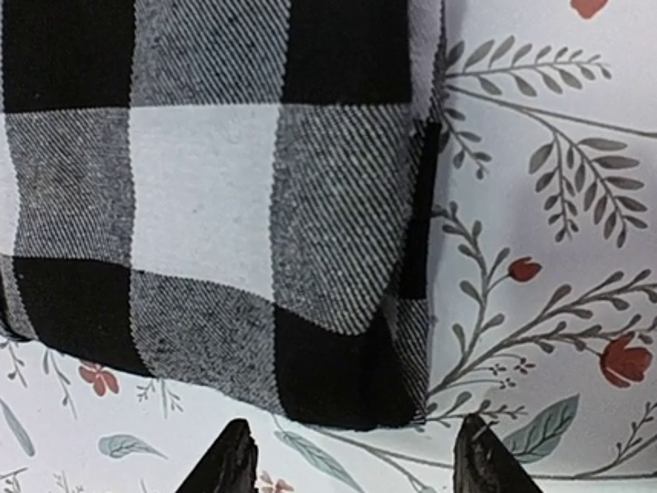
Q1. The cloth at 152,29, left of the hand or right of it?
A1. Left.

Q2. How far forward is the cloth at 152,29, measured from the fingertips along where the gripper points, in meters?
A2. 0.037 m.

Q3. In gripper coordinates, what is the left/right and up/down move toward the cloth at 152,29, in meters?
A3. 0.040 m to the left, 0.072 m up.

